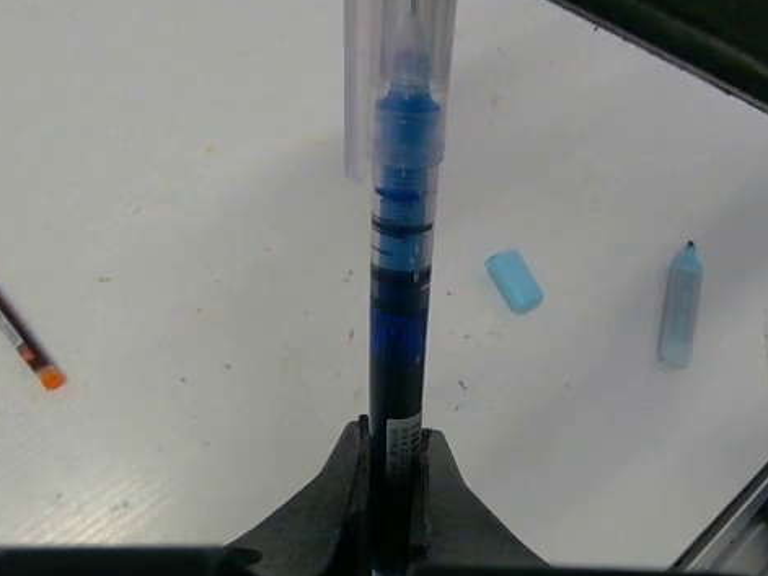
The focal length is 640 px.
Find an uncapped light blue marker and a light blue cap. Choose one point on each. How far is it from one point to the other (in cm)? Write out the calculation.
Uncapped light blue marker: at (679, 304), depth ≈ 47.5 cm
Light blue cap: at (514, 279), depth ≈ 43.3 cm
Gap in the image plane ≈ 12.9 cm
Depth gap = 47.5 − 43.3 = 4.2 cm
Straight-line distance = √(gap in the image plane² + depth gap²) = √(12.9² + 4.2²) = 13.6 cm
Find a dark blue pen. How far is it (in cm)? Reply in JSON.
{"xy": [397, 297], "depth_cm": 10.8}
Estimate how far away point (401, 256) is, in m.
0.11
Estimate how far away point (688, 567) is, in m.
0.43
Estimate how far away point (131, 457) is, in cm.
35.3
